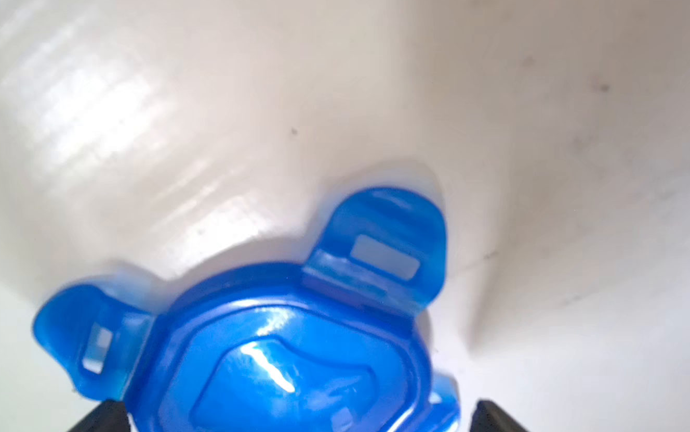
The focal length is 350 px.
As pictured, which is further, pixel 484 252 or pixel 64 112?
pixel 484 252

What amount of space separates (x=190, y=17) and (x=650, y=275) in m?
0.13

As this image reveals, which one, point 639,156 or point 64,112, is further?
point 639,156

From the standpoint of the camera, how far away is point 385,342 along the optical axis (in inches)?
3.63

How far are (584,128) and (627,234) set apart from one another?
36 millimetres

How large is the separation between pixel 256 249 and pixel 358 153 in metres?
0.03

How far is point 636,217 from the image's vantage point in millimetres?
99

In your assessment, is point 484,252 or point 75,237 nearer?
point 75,237

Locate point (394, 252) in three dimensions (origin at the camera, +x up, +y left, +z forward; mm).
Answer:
(-8, -11, 85)

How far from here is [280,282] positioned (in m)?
0.08

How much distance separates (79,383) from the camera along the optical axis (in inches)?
3.20

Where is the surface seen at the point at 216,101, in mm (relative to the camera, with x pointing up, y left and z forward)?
(20, 25, 64)

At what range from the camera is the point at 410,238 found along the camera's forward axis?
0.277 ft

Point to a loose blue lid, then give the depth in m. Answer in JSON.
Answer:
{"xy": [280, 385], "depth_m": 0.093}

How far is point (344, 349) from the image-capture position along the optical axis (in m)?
0.09

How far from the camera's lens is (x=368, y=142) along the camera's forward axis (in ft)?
0.24

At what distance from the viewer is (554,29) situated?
0.07 meters
